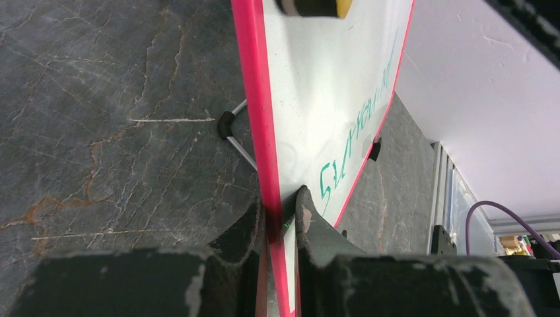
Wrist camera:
<question>Is the whiteboard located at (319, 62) within a radius of 120 millimetres around the gripper fingertips? (yes/no)</question>
<answer>Yes</answer>
